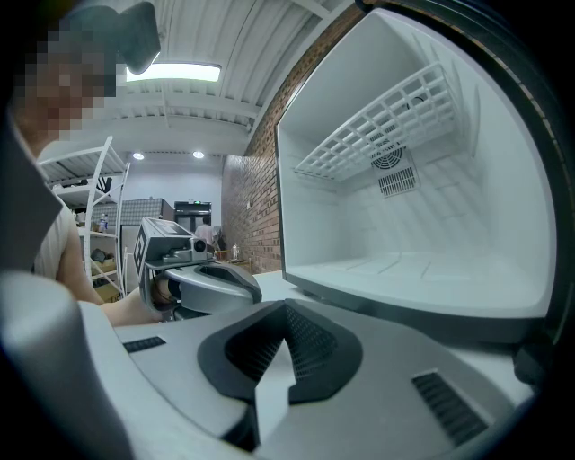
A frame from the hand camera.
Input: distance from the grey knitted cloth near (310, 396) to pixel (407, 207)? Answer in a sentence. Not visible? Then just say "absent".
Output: absent
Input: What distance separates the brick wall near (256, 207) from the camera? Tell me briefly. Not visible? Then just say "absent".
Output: Around 1580 millimeters.
